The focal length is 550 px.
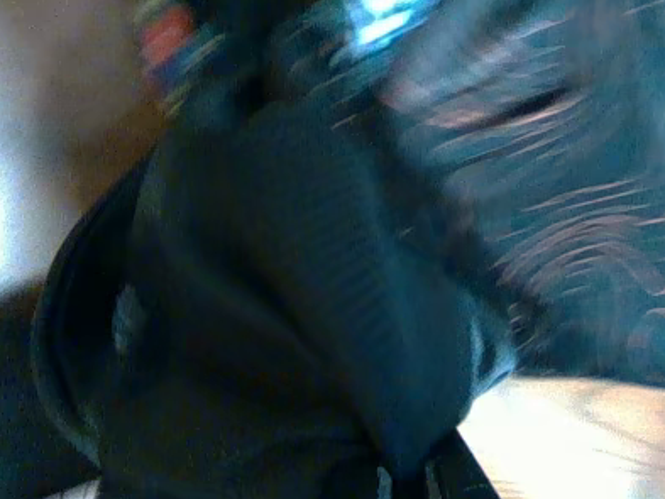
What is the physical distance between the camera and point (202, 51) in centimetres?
17.6

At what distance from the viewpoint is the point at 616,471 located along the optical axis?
0.427 meters

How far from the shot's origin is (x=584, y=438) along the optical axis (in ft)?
1.255

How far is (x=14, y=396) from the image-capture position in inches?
7.42

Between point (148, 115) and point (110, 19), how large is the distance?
1.13 inches

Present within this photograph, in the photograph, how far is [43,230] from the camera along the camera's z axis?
0.179 meters

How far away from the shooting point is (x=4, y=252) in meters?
0.177

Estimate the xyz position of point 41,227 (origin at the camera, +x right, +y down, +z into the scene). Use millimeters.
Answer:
(-87, -7, 179)

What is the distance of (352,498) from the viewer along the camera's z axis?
6.4 cm

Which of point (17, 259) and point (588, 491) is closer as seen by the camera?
point (17, 259)

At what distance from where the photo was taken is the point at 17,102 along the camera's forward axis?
0.540 feet

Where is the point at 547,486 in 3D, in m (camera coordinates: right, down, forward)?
(0.155, 0.172, 0.380)

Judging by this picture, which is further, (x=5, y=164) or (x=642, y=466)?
(x=642, y=466)

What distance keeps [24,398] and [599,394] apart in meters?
0.345

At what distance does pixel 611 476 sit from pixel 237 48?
43.6 cm

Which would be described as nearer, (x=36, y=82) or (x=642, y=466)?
(x=36, y=82)

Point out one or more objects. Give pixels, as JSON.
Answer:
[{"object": "dark cloth", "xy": [285, 278]}]

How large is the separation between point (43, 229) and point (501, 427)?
0.881 ft
